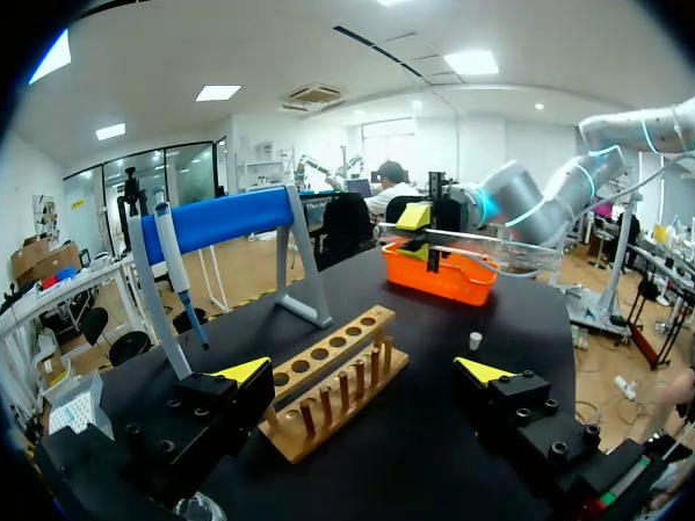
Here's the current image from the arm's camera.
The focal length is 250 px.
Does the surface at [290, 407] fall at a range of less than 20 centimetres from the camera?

no

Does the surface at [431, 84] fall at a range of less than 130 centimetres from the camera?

no

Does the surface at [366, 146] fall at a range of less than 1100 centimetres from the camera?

yes

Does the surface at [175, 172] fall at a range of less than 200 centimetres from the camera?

no

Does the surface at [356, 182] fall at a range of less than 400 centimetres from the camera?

yes

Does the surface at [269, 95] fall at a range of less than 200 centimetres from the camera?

no

